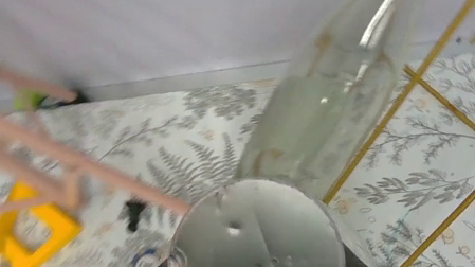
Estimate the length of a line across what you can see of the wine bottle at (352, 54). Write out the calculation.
True span ≈ 7.0 cm
Opposite edges: (315, 31), (397, 82)
Apparent span = √((397 − 315)² + (82 − 31)²) = 97 px
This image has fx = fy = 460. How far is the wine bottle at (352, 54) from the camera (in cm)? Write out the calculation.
Distance from the camera = focal length × true span / apparent span = 460 × 7.0 / 97 = 33.2 cm
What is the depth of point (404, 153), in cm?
44.9
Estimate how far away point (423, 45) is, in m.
0.479
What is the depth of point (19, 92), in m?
0.554
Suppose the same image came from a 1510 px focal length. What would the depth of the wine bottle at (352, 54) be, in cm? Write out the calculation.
Distance from the camera = focal length × true span / apparent span = 1510 × 7.0 / 97 = 109.0 cm
